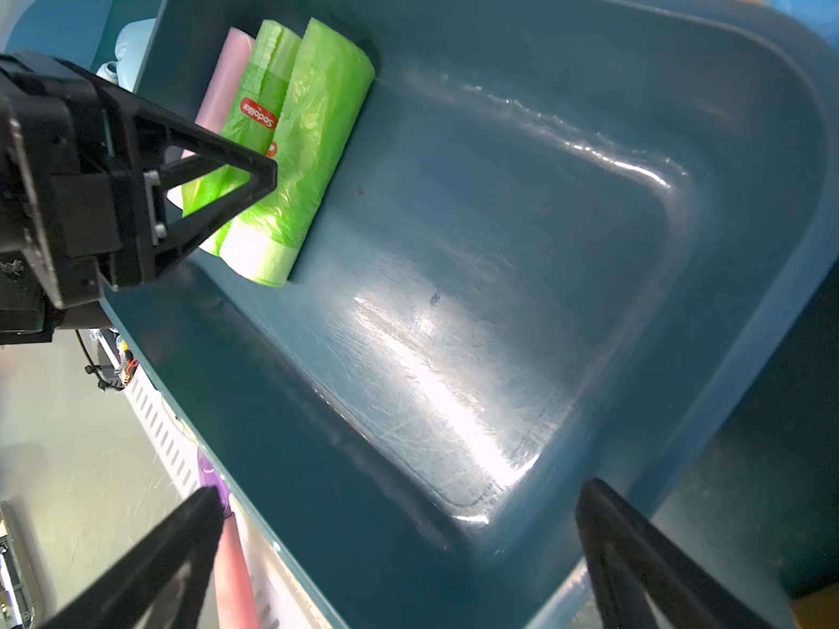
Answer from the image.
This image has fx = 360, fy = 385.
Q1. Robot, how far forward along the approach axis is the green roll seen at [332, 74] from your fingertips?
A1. 18.1 cm ahead.

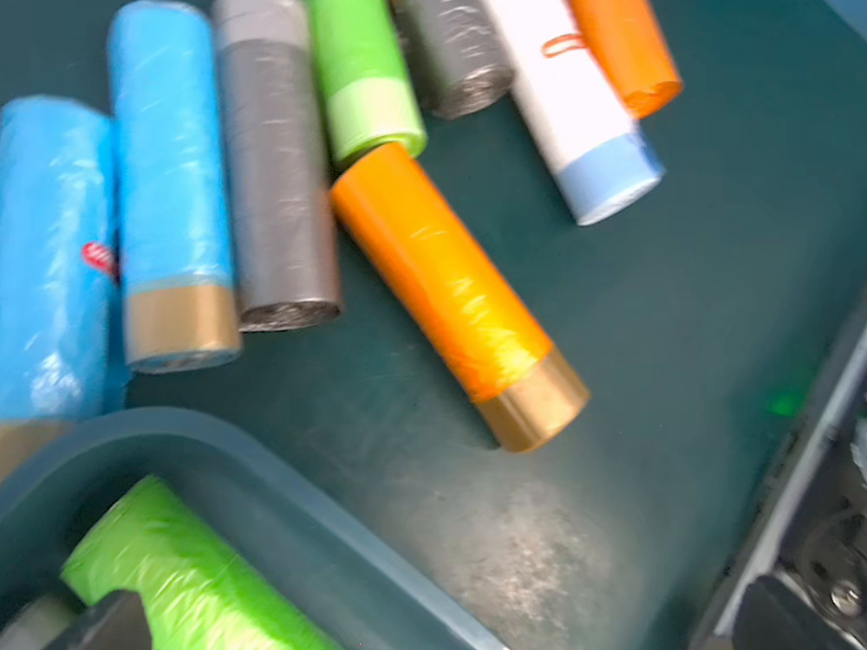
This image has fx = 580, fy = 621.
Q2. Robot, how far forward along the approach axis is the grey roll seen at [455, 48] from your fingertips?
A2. 24.4 cm ahead.

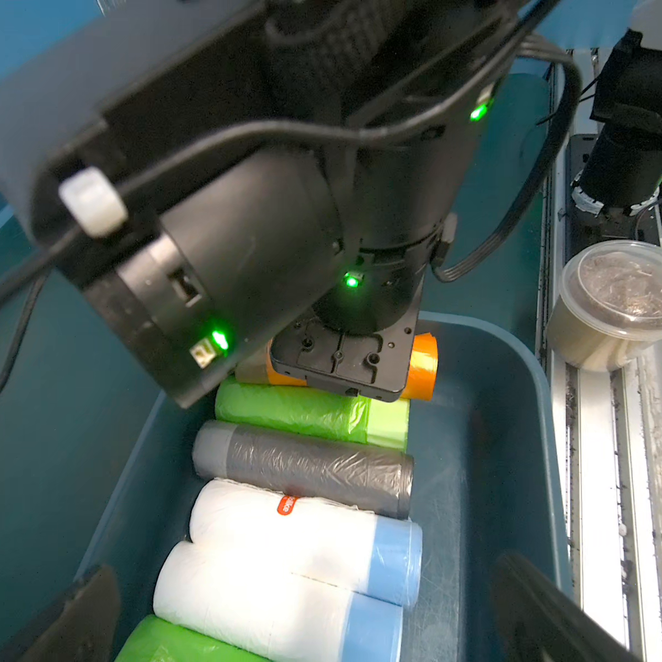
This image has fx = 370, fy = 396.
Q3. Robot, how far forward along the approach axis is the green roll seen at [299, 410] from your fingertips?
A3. 15.5 cm ahead.

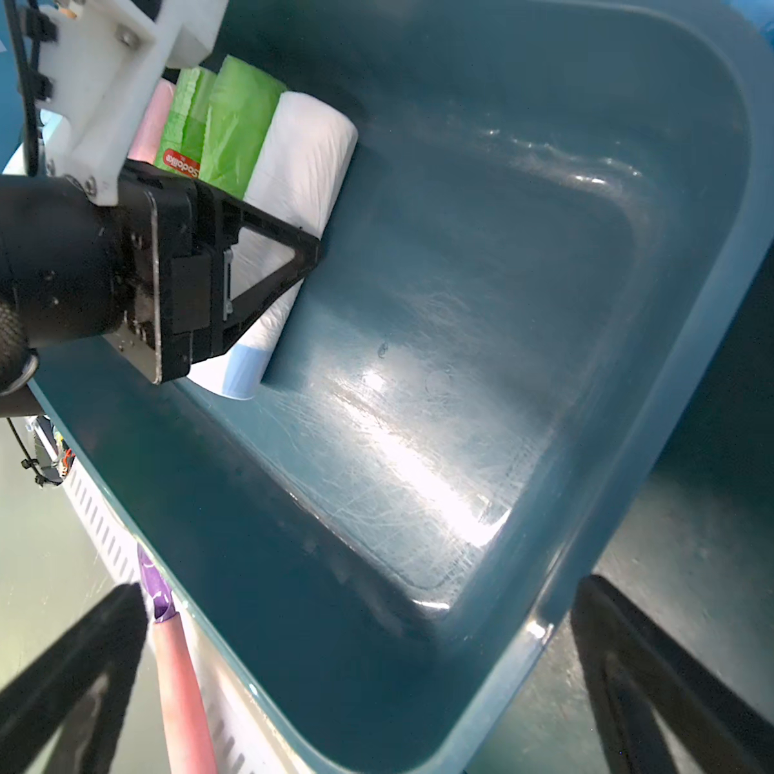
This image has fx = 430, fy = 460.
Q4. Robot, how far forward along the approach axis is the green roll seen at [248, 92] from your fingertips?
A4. 20.5 cm ahead.

